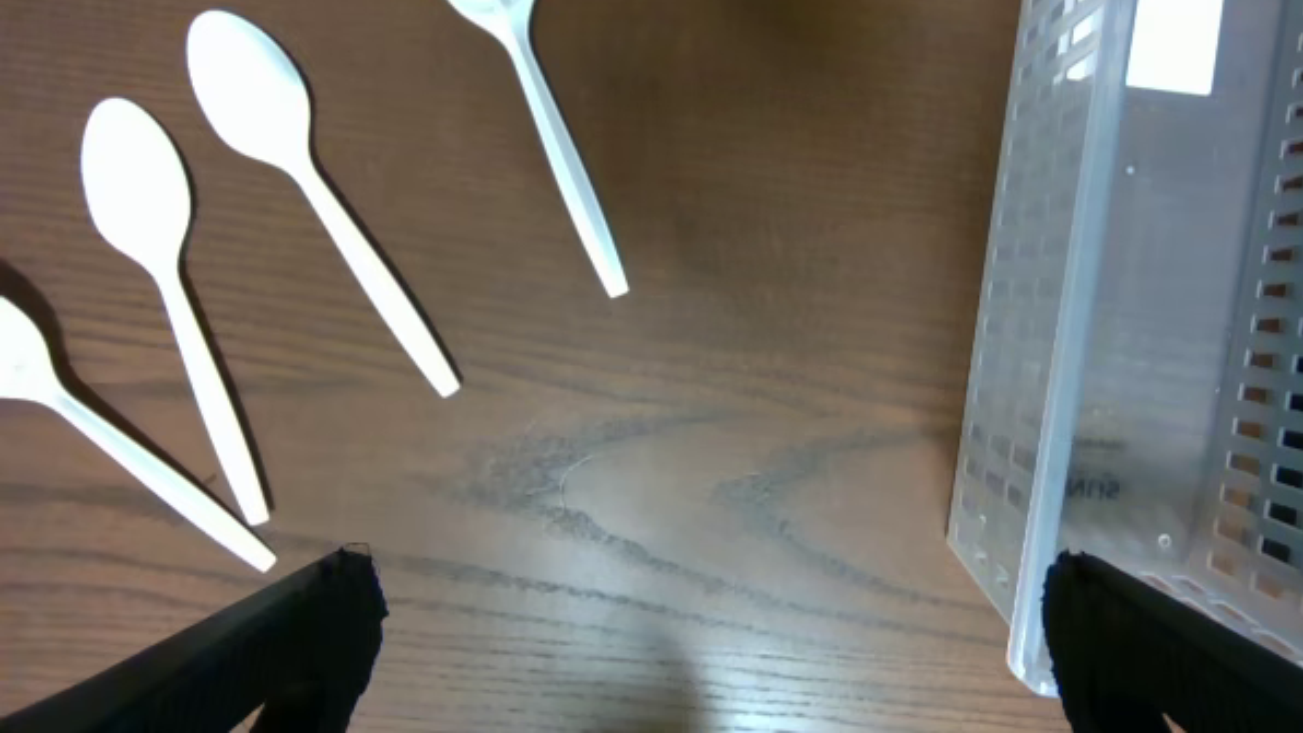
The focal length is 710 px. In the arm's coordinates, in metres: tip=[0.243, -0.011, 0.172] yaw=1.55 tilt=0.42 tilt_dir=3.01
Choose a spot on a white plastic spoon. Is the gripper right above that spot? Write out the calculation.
White plastic spoon: at (134, 171)
Going straight down, the gripper lands at: (678, 406)
Offset right in the image: about -0.206 m
Offset up in the image: about 0.088 m
Image right, in the arm's axes = (cos(yaw), sin(yaw)) = (cos(1.55), sin(1.55)) = (0.021, 1.000)
Image up, in the arm's axes = (-sin(yaw), cos(yaw)) = (-1.000, 0.021)
Move = offset right * image right + offset up * image up = -0.206 * (0.021, 1.000) + 0.088 * (-1.000, 0.021) = (-0.092, -0.204) m
Target = tip + move = (0.243, -0.011) + (-0.092, -0.204) = (0.151, -0.215) m
Distance to move = sqrt((-0.092)^2 + (-0.204)^2) = 0.224 m
Lined up (within 0.02 m)? 0.224 >= 0.02, so no
